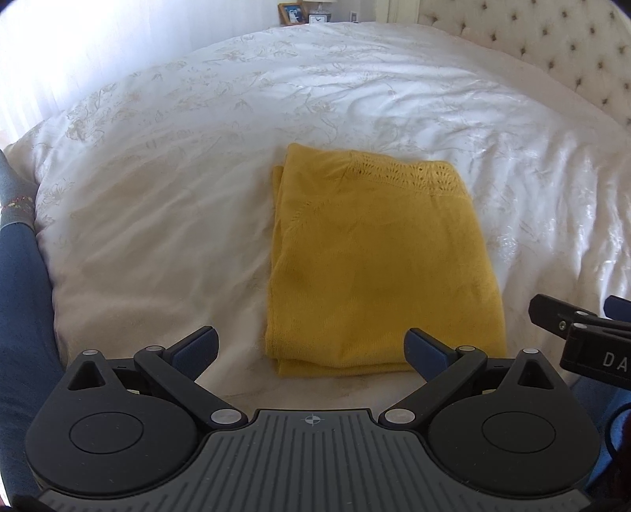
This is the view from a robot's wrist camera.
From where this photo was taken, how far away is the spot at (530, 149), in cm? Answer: 43.1 cm
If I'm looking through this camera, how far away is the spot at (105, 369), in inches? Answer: 2.8 in
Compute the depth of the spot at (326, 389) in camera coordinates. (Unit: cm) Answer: 19.5 cm
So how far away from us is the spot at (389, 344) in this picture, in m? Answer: 0.207 m
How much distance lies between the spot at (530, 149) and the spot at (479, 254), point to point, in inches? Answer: 15.8 in
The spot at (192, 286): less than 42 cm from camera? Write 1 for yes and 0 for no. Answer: 1
